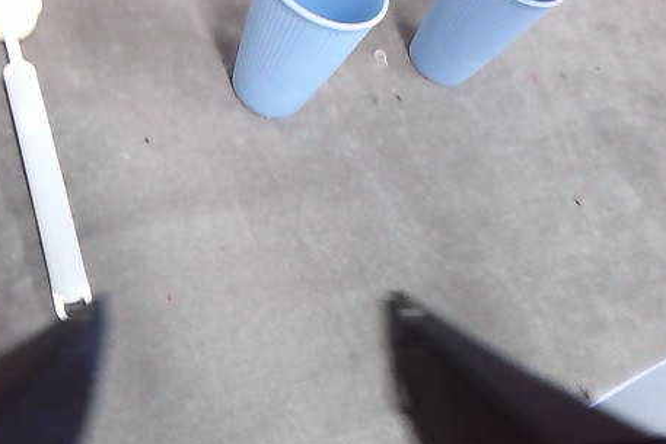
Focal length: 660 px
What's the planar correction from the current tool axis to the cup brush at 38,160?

0.118 m left; 0.048 m down.

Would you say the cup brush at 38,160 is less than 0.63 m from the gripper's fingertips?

Yes.

